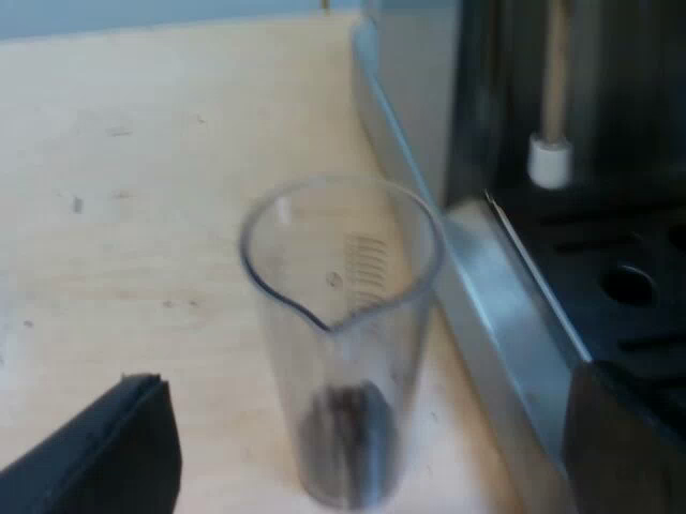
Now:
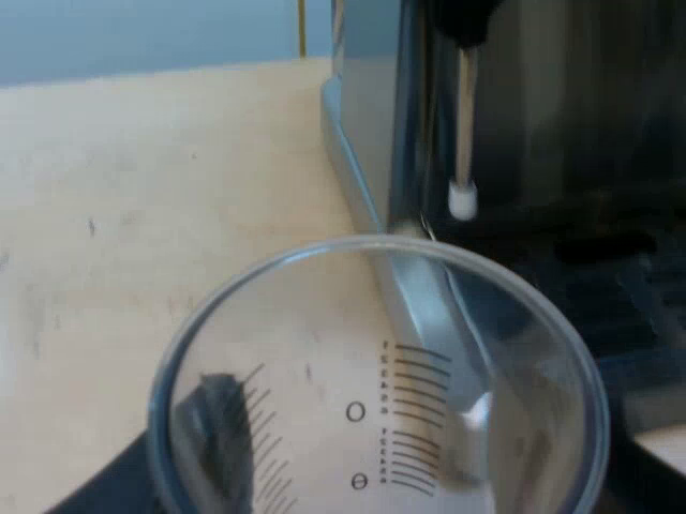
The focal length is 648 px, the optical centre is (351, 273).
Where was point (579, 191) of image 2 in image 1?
out of view
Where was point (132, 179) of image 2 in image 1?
[127, 147]
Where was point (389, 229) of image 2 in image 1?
[445, 210]
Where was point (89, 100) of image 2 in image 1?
[81, 57]
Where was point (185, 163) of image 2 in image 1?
[191, 129]
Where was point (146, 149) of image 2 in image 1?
[144, 113]
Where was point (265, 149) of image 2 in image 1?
[284, 113]
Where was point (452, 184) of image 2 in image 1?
[536, 142]
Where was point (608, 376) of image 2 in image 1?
out of view
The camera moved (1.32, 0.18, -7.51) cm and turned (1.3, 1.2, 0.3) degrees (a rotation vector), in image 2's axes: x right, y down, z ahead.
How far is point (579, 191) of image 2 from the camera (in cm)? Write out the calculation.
Same point in image 1: out of view, so can't triangulate
Depth ≈ 36.4 cm
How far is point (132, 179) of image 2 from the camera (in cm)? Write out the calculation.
Same point in image 1: (127, 147)
Lens distortion: small
Corrected for the turn = (127, 147) rotated by (-1.3, -1.2, -0.3) degrees = (112, 163)
Parallax in x = 112 - 132 = -20 px
Pixels from centre = 112 - 351 = -239 px
Depth = (focal length × move right - pixels from centre × move ahead) / parallax = (648 × 1.32 - (-239) × (-7.51)) / (-20) = (855.36 - 1794.89) / (-20) = -939.53 / (-20) = 47.0 cm
